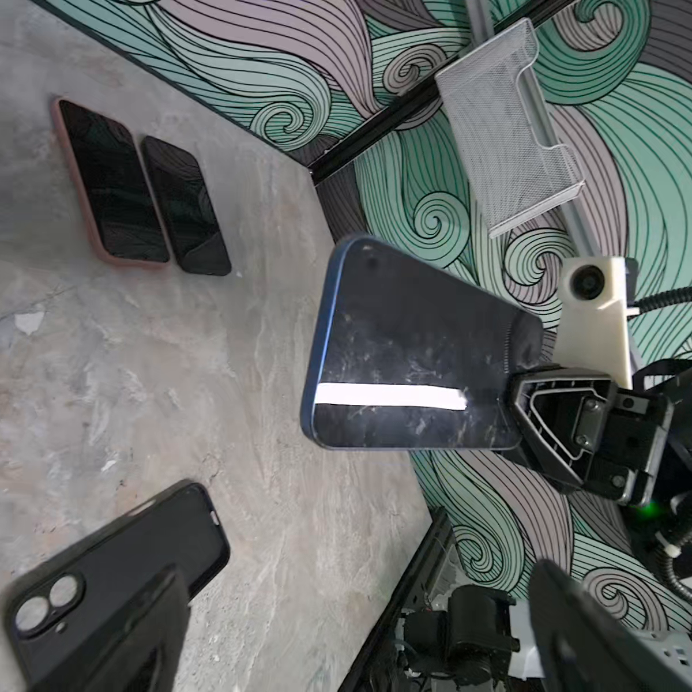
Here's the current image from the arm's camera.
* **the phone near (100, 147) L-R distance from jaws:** 24.0 cm left
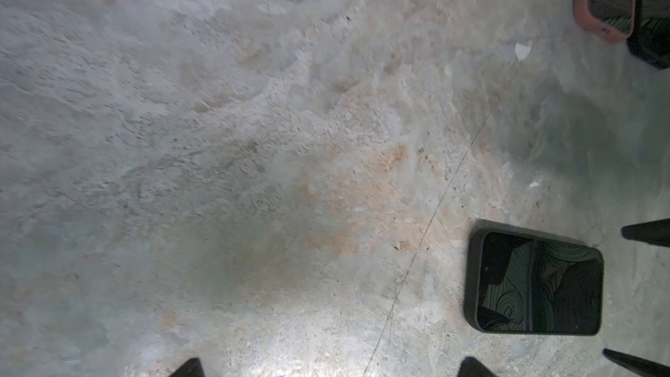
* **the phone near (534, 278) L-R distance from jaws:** 17.2 cm right
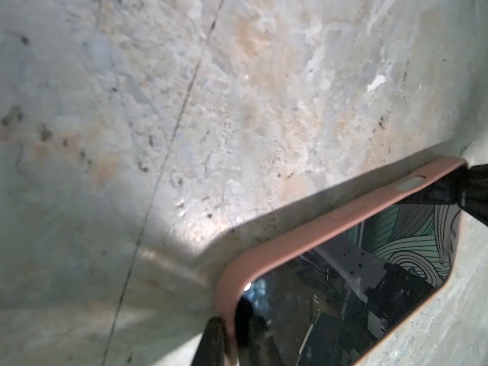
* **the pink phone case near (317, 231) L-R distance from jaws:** 3.0 cm right
